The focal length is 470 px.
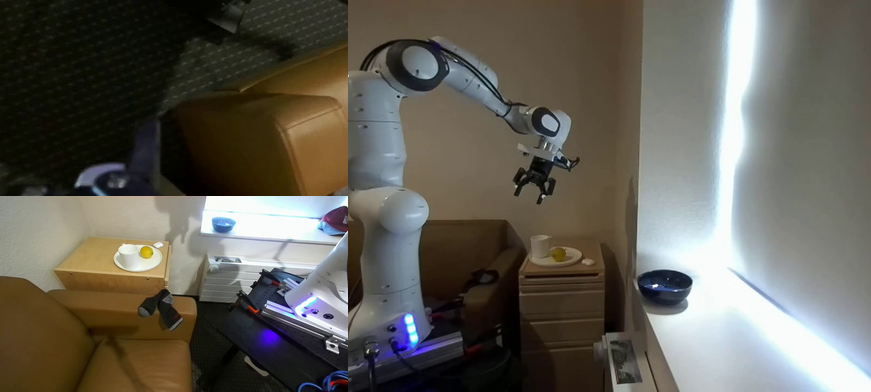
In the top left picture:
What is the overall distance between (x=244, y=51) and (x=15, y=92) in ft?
2.066

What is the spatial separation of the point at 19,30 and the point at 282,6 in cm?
73.9

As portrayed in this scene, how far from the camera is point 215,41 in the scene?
1.336 metres

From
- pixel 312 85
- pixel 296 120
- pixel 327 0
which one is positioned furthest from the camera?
pixel 327 0

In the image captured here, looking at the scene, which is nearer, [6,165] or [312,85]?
[312,85]

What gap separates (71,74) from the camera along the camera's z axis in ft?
4.133

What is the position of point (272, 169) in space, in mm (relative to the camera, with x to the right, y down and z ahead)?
(147, 106, 694)

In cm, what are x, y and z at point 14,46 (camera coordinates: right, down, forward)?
(-40.5, -13.2, 123.0)

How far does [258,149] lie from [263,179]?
0.055 meters

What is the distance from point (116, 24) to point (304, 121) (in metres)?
0.771

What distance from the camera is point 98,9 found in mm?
1270

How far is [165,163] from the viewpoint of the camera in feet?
4.282

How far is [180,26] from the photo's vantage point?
4.316 feet

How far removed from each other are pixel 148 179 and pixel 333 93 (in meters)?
0.872

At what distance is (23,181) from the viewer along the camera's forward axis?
4.061 ft

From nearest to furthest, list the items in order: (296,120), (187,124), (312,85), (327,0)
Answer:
1. (296,120)
2. (312,85)
3. (187,124)
4. (327,0)

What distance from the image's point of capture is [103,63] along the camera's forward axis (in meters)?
1.275

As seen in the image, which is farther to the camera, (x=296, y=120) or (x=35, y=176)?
(x=35, y=176)

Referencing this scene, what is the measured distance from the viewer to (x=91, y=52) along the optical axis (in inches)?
49.95

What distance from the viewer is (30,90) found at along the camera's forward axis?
1239 mm

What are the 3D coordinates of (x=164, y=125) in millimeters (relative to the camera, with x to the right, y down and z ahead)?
(-24, 74, 1308)

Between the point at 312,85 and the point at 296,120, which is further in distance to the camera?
the point at 312,85

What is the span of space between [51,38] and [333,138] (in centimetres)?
84.4
